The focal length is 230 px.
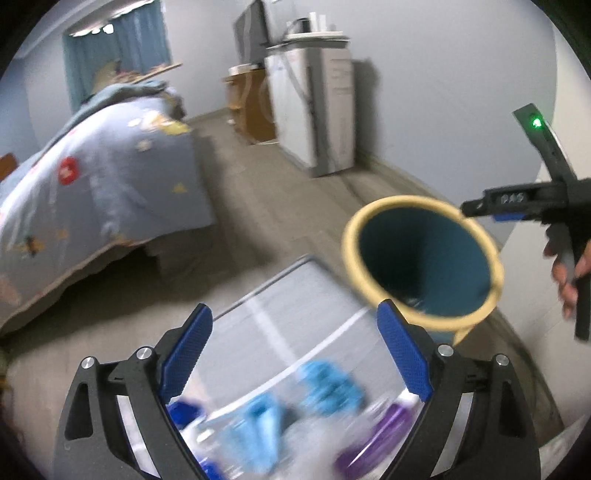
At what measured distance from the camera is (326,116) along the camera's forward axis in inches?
31.48

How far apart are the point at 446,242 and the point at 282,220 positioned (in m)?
0.537

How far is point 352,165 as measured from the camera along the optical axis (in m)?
1.016

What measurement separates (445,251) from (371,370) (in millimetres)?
296

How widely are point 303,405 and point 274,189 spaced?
2.783ft

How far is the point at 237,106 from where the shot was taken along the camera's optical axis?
1.268 meters

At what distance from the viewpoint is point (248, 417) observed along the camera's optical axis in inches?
6.29

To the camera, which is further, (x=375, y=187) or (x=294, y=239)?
(x=375, y=187)

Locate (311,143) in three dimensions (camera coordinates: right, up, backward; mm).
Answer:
(64, 410, -858)

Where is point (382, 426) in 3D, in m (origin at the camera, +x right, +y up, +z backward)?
(0.080, -0.169, -0.149)

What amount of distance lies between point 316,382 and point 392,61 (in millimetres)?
927

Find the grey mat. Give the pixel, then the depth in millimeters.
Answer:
[281,307], 289 millimeters

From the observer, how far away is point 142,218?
17.57 inches

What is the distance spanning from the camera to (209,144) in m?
1.548

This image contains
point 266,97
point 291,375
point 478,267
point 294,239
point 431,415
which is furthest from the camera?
point 266,97

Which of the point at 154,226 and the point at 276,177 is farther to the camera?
the point at 276,177

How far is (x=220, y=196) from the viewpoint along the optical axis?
37.37 inches

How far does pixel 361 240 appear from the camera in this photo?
1.120 ft
